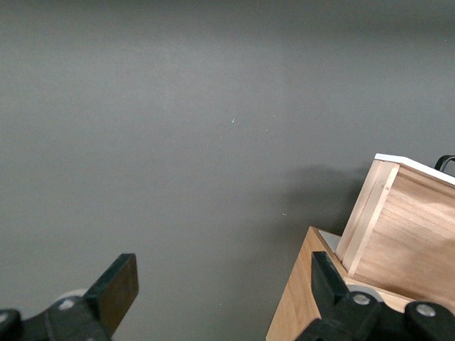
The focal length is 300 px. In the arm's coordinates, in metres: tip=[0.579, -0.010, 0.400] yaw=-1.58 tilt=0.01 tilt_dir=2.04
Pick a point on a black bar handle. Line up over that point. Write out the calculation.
Black bar handle: pixel (445, 159)
Spot straight below the gripper: (240, 172)
Offset right in the image ≈ 0.294 m
Offset up in the image ≈ 0.035 m
Image right, in the arm's axes = (cos(yaw), sin(yaw)) = (cos(-1.58), sin(-1.58)) = (-0.009, -1.000)
Image up, in the arm's axes = (-sin(yaw), cos(yaw)) = (1.000, -0.009)
Move = offset right * image right + offset up * image up = 0.294 * (-0.009, -1.000) + 0.035 * (1.000, -0.009) = (0.032, -0.294) m
Target = tip + move = (0.579, -0.010) + (0.032, -0.294) = (0.611, -0.304) m
Distance to move = sqrt(0.032^2 + (-0.294)^2) = 0.296 m
Lined up to begin with (within 0.02 m)? 0.296 >= 0.02, so no
